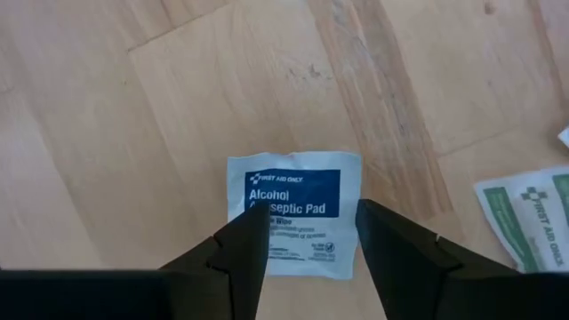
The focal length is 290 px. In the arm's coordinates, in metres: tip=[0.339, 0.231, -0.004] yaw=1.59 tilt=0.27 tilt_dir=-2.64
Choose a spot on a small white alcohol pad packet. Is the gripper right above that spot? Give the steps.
Small white alcohol pad packet: pixel (293, 213)
Where the gripper would land: (313, 210)
Gap right in the picture ≈ -0.007 m
Gap up in the picture ≈ -0.001 m
Picture right, in the arm's axes = (cos(yaw), sin(yaw)) = (cos(1.59), sin(1.59)) = (-0.019, 1.000)
Picture up, in the arm's axes = (-sin(yaw), cos(yaw)) = (-1.000, -0.019)
Move = gap right · picture right + gap up · picture up = -0.007 · (-0.019, 1.000) + (-0.001) · (-1.000, -0.019) = (0.001, -0.007) m
Goal = tip + move = (0.339, 0.231) + (0.001, -0.007) = (0.340, 0.224) m
Length of the move = √(0.001² + (-0.007)²) = 0.007 m
Lined up (within 0.02 m)? 0.007 < 0.02, so yes
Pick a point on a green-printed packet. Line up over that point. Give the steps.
Green-printed packet: pixel (526, 216)
Where the gripper would land: (313, 210)
Gap right in the picture ≈ 0.073 m
Gap up in the picture ≈ 0.002 m
Picture right, in the arm's axes = (cos(yaw), sin(yaw)) = (cos(1.59), sin(1.59)) = (-0.019, 1.000)
Picture up, in the arm's axes = (-sin(yaw), cos(yaw)) = (-1.000, -0.019)
Move = gap right · picture right + gap up · picture up = 0.073 · (-0.019, 1.000) + 0.002 · (-1.000, -0.019) = (-0.003, 0.073) m
Goal = tip + move = (0.339, 0.231) + (-0.003, 0.073) = (0.336, 0.304) m
Length of the move = √((-0.003)² + 0.073²) = 0.073 m
Lined up to begin with (within 0.02 m)? 0.073 ≥ 0.02, so no
